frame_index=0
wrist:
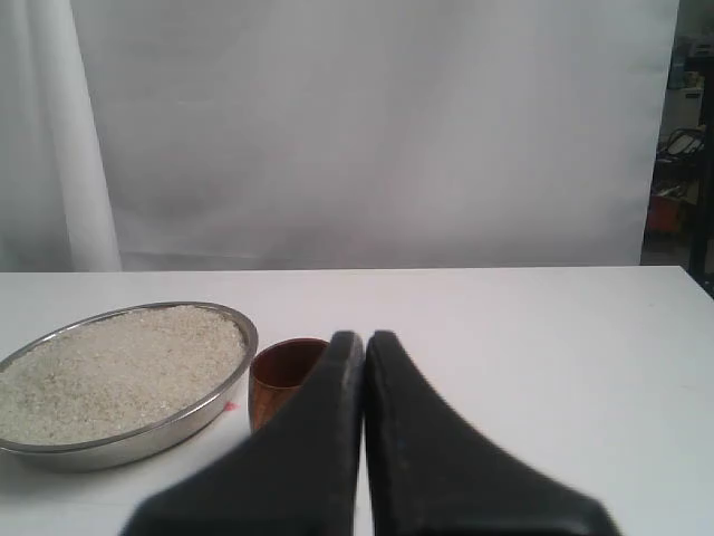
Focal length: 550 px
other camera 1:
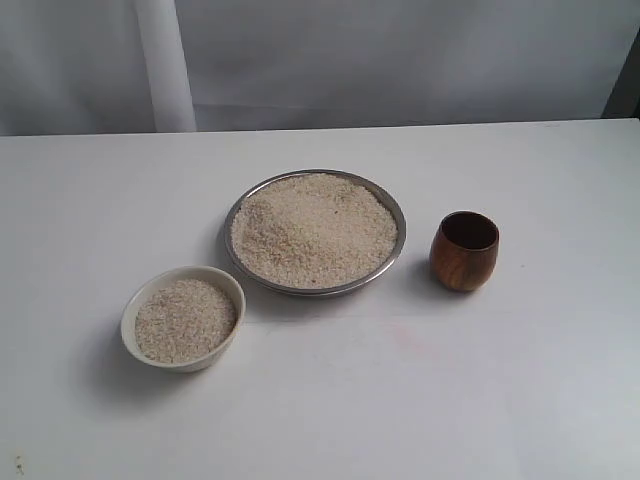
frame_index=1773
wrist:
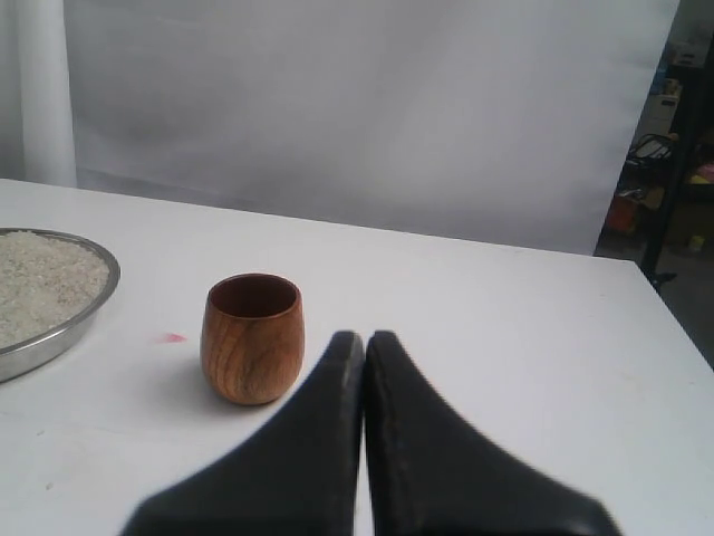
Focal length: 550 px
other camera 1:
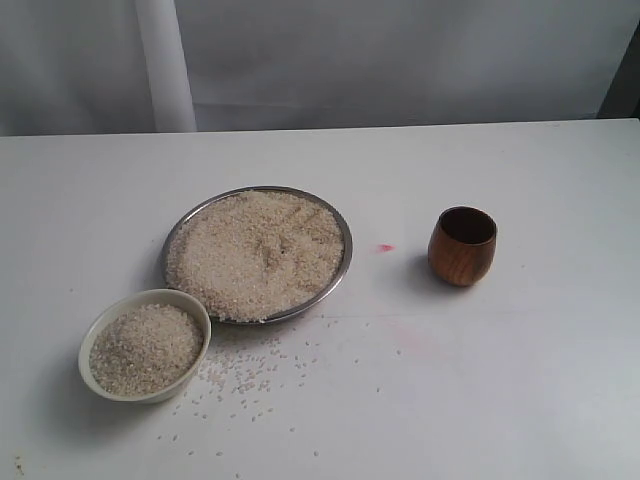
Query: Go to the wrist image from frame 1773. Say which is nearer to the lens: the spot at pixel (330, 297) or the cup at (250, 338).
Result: The cup at (250, 338)
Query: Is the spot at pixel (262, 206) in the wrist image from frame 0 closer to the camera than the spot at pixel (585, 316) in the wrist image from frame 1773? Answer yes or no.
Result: No
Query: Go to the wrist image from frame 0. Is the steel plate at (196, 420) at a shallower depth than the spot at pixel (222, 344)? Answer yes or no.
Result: Yes
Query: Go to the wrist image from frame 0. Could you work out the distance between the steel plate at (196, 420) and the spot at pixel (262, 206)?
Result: Roughly 0.475 m
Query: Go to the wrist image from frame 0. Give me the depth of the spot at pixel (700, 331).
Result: Roughly 0.537 m
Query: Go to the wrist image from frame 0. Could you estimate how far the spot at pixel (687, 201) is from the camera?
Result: Roughly 2.742 m
